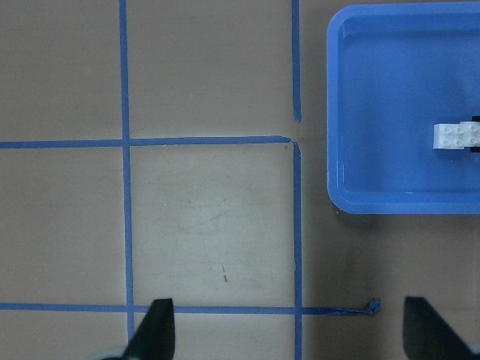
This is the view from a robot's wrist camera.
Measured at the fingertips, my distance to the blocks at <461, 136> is 41.6 cm.
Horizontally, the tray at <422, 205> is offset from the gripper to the right.
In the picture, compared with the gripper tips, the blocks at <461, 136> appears higher.
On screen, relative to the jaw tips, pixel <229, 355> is lower.
